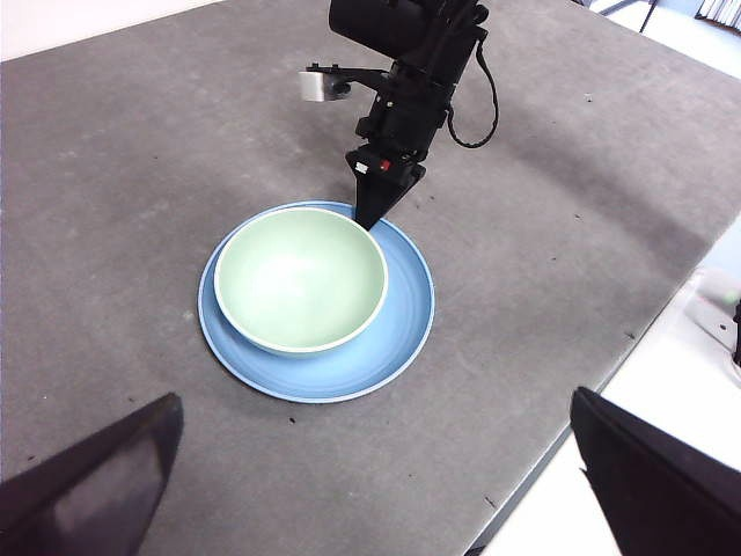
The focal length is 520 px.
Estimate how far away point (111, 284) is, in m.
0.47
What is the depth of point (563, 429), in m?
0.43
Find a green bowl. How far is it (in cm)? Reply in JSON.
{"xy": [302, 275], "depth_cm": 48.1}
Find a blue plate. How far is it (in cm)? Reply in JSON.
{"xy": [368, 361], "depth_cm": 44.0}
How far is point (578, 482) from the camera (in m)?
0.40
